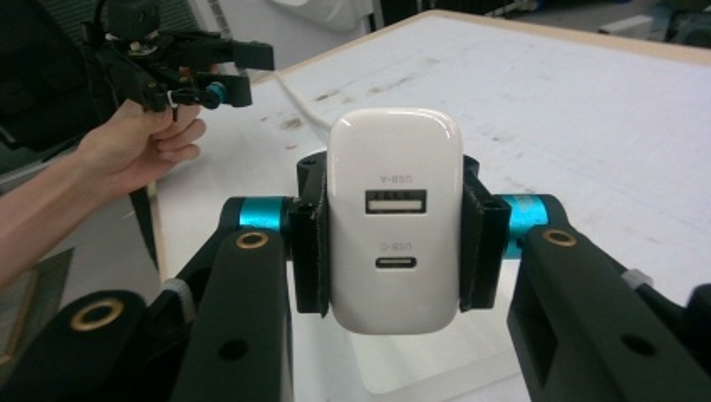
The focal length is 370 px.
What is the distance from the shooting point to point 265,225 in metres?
0.09

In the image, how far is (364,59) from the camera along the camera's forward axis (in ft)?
1.80

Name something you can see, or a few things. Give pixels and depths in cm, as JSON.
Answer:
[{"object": "white USB charger", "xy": [394, 218], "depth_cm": 9.2}]

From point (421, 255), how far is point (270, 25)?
1.90 m

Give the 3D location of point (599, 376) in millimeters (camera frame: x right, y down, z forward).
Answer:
(33, 24, 49)

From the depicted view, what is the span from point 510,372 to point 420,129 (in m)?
0.14

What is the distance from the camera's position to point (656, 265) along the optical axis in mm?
201

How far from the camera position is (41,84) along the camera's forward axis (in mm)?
1364

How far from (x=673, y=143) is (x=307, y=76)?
441 mm

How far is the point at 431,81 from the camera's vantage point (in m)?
0.44

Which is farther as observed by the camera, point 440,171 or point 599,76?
point 599,76

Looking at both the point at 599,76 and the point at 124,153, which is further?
the point at 599,76

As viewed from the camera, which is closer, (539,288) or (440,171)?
(539,288)

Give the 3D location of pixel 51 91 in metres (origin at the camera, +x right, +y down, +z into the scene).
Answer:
(-1.166, -0.420, 1.388)

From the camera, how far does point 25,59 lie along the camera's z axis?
4.283 feet

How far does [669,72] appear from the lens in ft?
1.11

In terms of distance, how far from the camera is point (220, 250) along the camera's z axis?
0.236 feet

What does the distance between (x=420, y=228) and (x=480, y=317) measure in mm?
128
